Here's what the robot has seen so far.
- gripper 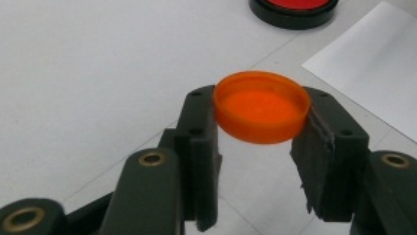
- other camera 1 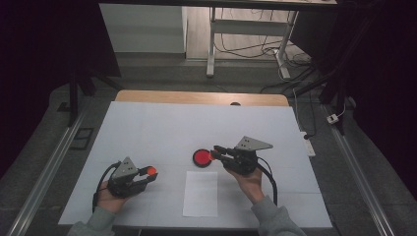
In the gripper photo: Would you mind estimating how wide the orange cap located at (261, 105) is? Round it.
About 0.03m.
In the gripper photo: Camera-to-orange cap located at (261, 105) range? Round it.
About 0.11m.
